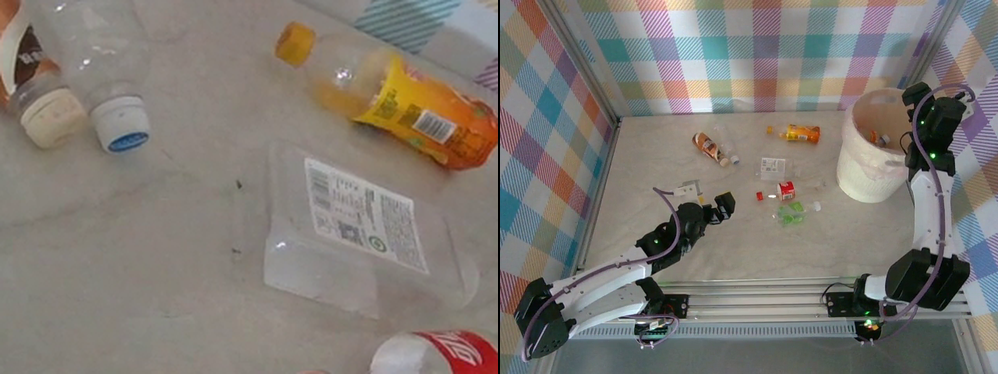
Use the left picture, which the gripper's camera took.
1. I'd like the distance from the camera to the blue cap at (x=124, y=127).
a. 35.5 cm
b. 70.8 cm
a. 35.5 cm
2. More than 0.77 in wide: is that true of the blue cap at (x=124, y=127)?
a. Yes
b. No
a. Yes
